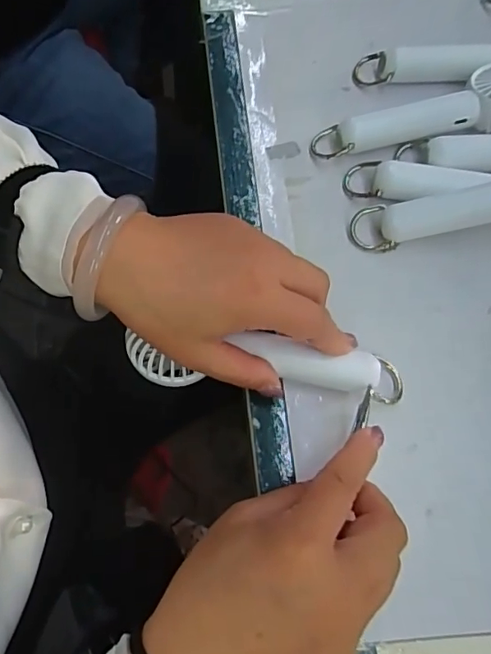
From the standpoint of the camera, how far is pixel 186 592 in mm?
226

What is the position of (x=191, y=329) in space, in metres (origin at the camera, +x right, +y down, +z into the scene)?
(-0.027, 0.001, 0.248)

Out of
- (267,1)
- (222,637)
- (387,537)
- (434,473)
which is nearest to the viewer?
(222,637)

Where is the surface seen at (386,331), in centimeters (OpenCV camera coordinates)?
(8.6, 0.2, 32.5)

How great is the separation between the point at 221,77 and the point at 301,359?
0.788ft

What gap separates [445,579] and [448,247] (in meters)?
0.20

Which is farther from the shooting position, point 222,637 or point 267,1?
point 267,1

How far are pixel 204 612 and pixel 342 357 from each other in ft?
0.49

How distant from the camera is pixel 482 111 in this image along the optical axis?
1.171 feet

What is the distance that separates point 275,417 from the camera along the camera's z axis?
30.3cm

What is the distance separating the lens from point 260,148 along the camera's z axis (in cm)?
36.6

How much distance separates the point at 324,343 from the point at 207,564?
0.12 m

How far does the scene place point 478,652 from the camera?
27.5 centimetres

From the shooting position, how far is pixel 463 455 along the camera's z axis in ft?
1.02

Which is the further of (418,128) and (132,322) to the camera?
(418,128)

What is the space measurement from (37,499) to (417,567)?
0.693 feet

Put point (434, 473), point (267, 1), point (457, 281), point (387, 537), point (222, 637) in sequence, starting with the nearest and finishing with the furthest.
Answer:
point (222, 637) → point (387, 537) → point (434, 473) → point (457, 281) → point (267, 1)

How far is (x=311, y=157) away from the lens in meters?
0.36

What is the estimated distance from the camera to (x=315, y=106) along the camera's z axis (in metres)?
0.38

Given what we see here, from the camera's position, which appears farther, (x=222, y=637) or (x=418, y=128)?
(x=418, y=128)

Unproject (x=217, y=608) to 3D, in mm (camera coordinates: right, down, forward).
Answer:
(-13, 119, 217)

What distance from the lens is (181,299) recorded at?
9.40 inches

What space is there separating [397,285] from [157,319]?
170 mm
